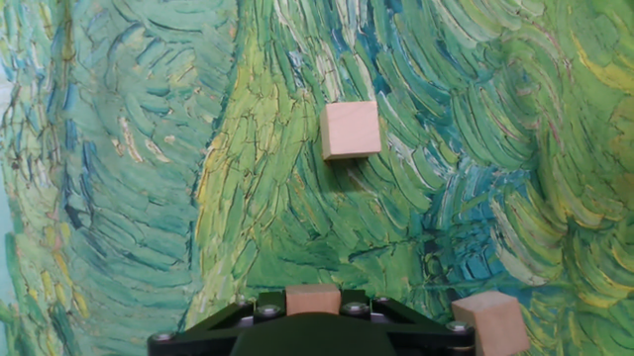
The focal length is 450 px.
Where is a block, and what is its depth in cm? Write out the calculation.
Position in the image: (349, 119)
Opposite edges: (348, 103), (352, 157)
Span in the image = √((352 − 348)² + (157 − 103)²) = 54 px
Actual span ≈ 3.1 cm
Depth = focal length × actual span ÷ span in the image = 450 × 3.1 ÷ 54 = 25.8 cm
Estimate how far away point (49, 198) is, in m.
0.26
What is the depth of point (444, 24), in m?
0.30
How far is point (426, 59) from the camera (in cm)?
29.6
